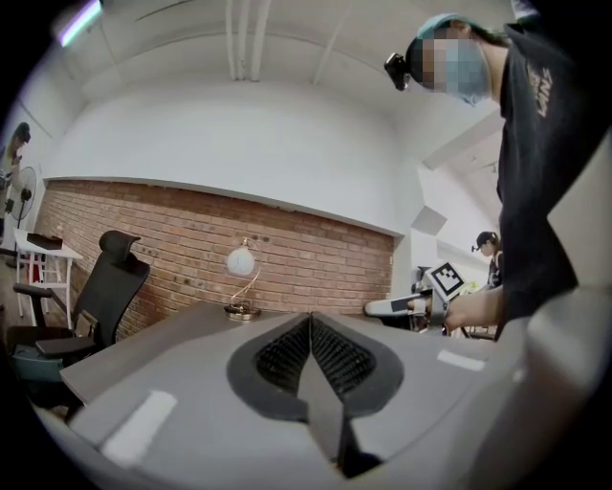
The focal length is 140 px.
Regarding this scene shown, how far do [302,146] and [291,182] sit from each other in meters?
0.340

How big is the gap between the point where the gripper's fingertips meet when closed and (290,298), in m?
0.833

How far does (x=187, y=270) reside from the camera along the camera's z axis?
0.735 m

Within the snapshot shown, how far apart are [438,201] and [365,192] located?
2.317ft

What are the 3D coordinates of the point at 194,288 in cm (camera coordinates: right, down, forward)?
(-69.3, 27.4, 72.8)

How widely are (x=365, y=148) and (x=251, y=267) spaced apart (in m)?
1.358

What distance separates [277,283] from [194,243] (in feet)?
1.941

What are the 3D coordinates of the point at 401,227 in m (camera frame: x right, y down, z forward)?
(0.773, -0.137, 1.073)

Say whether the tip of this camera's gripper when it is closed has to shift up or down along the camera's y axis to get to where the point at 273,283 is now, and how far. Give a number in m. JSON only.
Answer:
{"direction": "down", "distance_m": 0.197}

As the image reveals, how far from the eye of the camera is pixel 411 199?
102.8 centimetres

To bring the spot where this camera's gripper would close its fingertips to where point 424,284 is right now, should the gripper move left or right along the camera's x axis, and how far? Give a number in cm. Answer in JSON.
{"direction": "right", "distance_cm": 20.8}

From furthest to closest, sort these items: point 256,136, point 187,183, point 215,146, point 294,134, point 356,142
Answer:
point 356,142 > point 294,134 > point 256,136 > point 215,146 > point 187,183

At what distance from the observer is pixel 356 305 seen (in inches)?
39.01

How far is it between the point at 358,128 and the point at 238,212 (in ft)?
4.513

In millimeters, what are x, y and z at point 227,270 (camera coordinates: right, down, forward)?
(-494, 163, 807)

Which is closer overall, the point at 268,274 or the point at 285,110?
the point at 268,274

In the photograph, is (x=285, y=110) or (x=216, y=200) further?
(x=285, y=110)

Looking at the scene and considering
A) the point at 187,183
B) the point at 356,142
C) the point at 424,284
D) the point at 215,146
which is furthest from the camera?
the point at 356,142

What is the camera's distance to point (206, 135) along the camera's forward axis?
30.06 inches

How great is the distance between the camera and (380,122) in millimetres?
1325

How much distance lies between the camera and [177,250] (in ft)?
2.403

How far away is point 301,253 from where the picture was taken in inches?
37.46

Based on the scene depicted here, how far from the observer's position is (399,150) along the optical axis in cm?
130.2

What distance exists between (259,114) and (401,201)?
1.416 meters

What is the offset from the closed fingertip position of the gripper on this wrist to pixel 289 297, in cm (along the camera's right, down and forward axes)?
(-12.7, 28.6, 77.0)

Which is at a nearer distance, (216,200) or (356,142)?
(216,200)

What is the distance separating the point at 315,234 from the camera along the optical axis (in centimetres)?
99.9
